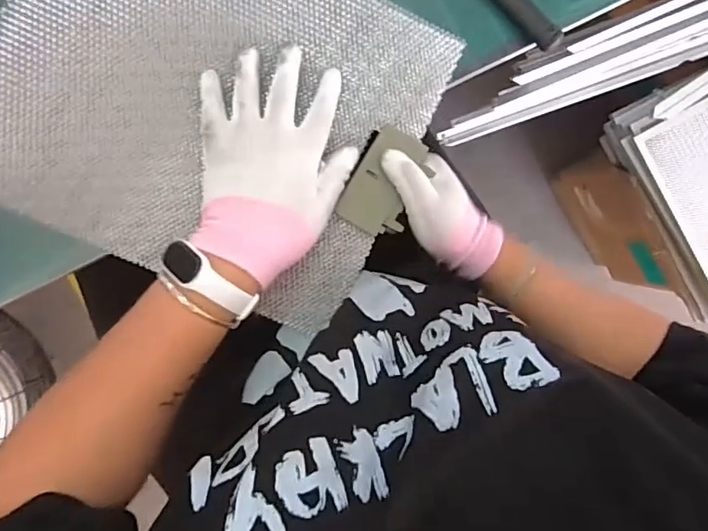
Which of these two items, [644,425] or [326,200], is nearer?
[644,425]

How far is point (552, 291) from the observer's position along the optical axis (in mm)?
429

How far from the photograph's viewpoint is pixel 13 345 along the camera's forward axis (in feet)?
3.160

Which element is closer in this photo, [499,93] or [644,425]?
[644,425]

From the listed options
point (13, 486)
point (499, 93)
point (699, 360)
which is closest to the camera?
point (13, 486)

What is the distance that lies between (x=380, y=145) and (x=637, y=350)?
0.258 m

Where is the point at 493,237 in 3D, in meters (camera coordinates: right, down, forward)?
(0.117, -0.025, 0.430)

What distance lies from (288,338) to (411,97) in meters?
0.224

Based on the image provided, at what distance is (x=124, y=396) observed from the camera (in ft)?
1.144

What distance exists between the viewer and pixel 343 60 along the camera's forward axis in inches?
16.24

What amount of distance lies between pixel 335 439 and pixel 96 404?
15.9cm

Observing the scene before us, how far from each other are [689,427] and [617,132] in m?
0.596

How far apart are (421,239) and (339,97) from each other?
0.441 feet

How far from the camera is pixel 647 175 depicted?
0.706 meters

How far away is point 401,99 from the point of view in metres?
0.419

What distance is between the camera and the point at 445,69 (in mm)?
415

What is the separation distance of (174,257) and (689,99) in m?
0.688

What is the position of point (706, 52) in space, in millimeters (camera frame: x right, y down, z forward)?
(468, -283, 640)

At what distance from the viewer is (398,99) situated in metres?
0.419

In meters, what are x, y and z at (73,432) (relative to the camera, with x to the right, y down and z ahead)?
(-0.169, 0.098, 0.340)

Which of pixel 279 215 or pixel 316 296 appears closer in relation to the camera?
pixel 279 215

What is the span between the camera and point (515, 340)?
12.09 inches

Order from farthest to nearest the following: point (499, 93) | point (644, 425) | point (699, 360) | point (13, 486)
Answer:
1. point (499, 93)
2. point (699, 360)
3. point (13, 486)
4. point (644, 425)
